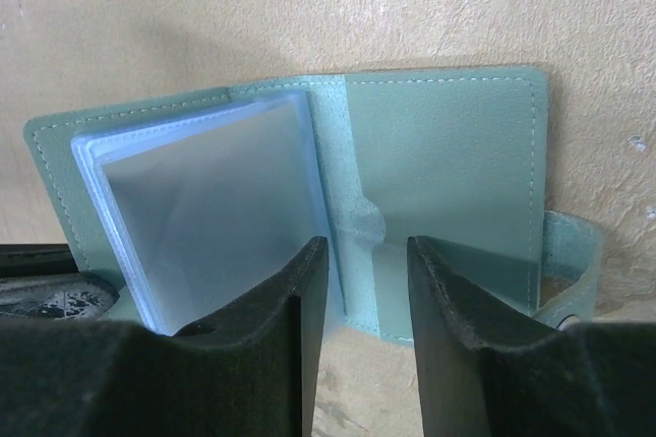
How far is the grey-green folding card holder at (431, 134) beyond where the jaws currently end, along the gripper axis in m?
Answer:
0.016
The grey-green folding card holder is on the left or the right of the end effector?
Answer:
right
